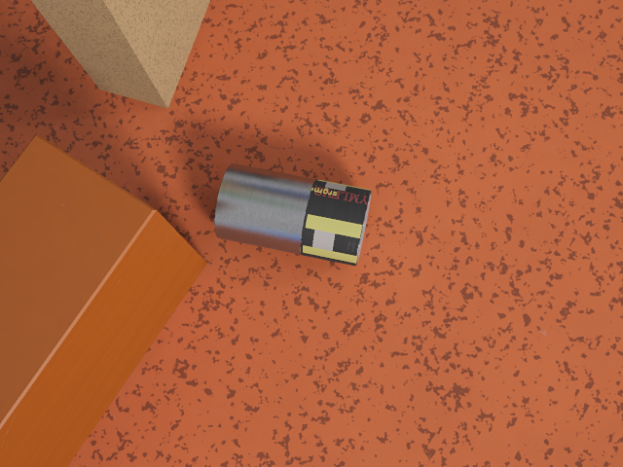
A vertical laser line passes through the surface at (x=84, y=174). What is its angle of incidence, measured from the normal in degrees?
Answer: 1
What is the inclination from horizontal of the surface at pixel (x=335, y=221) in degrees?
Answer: 13
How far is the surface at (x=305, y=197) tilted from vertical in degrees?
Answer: 78
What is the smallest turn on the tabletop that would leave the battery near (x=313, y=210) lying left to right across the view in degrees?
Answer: 12
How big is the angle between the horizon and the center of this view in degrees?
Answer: 76
